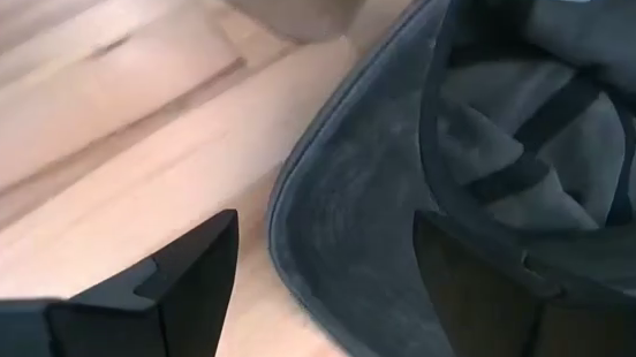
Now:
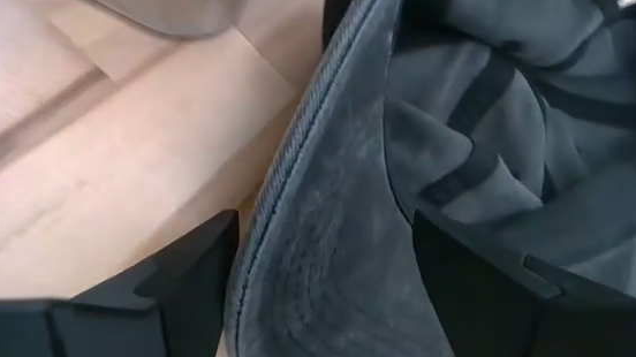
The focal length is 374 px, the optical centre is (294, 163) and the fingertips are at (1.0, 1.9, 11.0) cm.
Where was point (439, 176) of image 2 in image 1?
[484, 174]
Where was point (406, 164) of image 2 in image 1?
[456, 156]
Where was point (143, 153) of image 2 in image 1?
[263, 120]
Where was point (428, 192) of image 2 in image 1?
[474, 186]
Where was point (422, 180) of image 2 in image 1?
[469, 174]
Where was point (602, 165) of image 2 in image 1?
out of view
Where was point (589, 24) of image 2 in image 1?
out of view
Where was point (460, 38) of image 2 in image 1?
[543, 56]
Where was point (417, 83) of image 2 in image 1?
[489, 92]
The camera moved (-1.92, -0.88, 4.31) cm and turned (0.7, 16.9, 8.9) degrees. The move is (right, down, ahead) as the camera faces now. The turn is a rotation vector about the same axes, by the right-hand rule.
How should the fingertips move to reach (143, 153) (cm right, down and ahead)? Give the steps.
Match in image 1: (263, 120)
Lens distortion: small
Corrected for the turn = (263, 120) rotated by (-0.7, -16.9, -8.9) degrees = (140, 136)
Disparity in y = 136 − 153 = -17 px
Pixels from centre = 136 − 163 = -27 px
Depth = (focal length × move down − pixels from centre × move ahead) ÷ disparity = (374 × (-0.88) − (-27) × 4.31) ÷ (-17) = (-329.12 − (-116.37)) ÷ (-17) = -212.75 ÷ (-17) = 12.5 cm
Right of the camera = (x − centre x) × depth ÷ focal length = (143 − 294) × 12.5 ÷ 374 = -5.0 cm
Down from the camera = (y − centre y) × depth ÷ focal length = (153 − 163) × 12.5 ÷ 374 = -0.3 cm
From the fingertips = (right, down, depth) − fingertips = (-5.0, -0.3, 12.5) − (1.0, 1.9, 11.0) = (-6.0, -2.2, 1.5) cm
Between the fingers? no
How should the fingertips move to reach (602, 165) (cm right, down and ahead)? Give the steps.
Match in image 1: out of view, so can't triangulate
Depth by eye ≈ 19.1 cm
Right of the camera ≈ 15.9 cm
Down from the camera ≈ 0.1 cm
From the fingertips = (right, down, depth) − fingertips = (15.9, 0.1, 19.1) − (1.0, 1.9, 11.0) = (14.9, -1.8, 8.1) cm
Between the fingers? no
